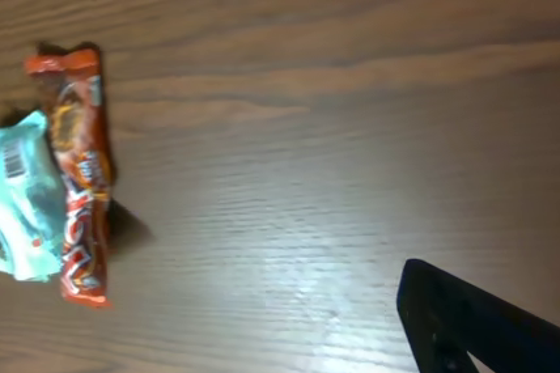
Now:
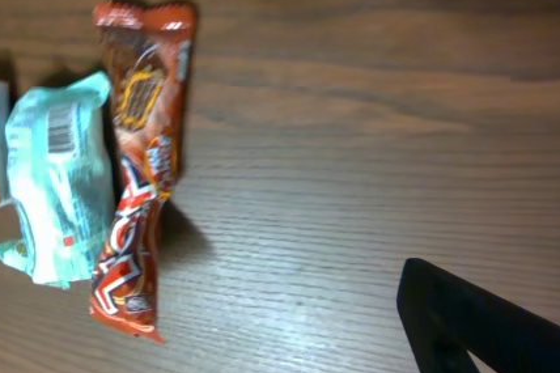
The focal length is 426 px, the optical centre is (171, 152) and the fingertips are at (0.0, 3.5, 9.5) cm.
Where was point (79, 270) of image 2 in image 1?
[50, 264]
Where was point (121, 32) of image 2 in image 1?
[46, 76]
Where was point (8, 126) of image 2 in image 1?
out of view
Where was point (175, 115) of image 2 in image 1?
[99, 133]
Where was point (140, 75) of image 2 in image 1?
[64, 108]
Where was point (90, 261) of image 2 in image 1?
[57, 256]
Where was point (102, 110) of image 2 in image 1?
[44, 138]
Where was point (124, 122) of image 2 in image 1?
[58, 145]
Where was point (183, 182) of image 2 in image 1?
[119, 183]
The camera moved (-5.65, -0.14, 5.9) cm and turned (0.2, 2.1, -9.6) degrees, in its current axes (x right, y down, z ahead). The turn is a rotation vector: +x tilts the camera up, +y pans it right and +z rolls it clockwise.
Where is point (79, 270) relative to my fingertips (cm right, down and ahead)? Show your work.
Same point in image 1: (50, 264)
Lens distortion: small
Corrected for the turn = (50, 264) rotated by (-0.2, -2.1, 9.6) degrees = (15, 244)
Disparity in x = 15 - 79 = -64 px
Pixels from centre = 15 - 171 = -156 px
Depth = (focal length × move right - pixels from centre × move ahead) / disparity = (426 × (-5.65) - (-156) × 5.9) / (-64) = (-2406.9 - (-920.4)) / (-64) = -1486.5 / (-64) = 23.2 cm
Right of the camera = (x - centre x) × depth / focal length = (79 - 171) × 23.2 / 426 = -5.0 cm
Down from the camera = (y - centre y) × depth / focal length = (270 - 152) × 23.2 / 426 = 6.4 cm
Offset = (right, down, depth) - fingertips = (-5.0, 6.4, 23.2) - (0.0, 3.5, 9.5) = (-5.0, 2.9, 13.7) cm
Between the fingers? no
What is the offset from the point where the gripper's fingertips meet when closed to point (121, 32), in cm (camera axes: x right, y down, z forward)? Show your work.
Same point in image 1: (46, 76)
Lens distortion: small
Corrected for the turn = (46, 76) rotated by (-0.2, -2.1, 9.6) degrees = (44, 55)
Disparity in x = 44 - 121 = -77 px
Pixels from centre = 44 - 171 = -127 px
Depth = (focal length × move right - pixels from centre × move ahead) / disparity = (426 × (-5.65) - (-127) × 5.9) / (-77) = (-2406.9 - (-749.3)) / (-77) = -1657.6 / (-77) = 21.5 cm
Right of the camera = (x - centre x) × depth / focal length = (121 - 171) × 21.5 / 426 = -2.5 cm
Down from the camera = (y - centre y) × depth / focal length = (32 - 152) × 21.5 / 426 = -6.1 cm
Offset = (right, down, depth) - fingertips = (-2.5, -6.1, 21.5) - (0.0, 3.5, 9.5) = (-2.5, -9.6, 12.0) cm
Between the fingers? no
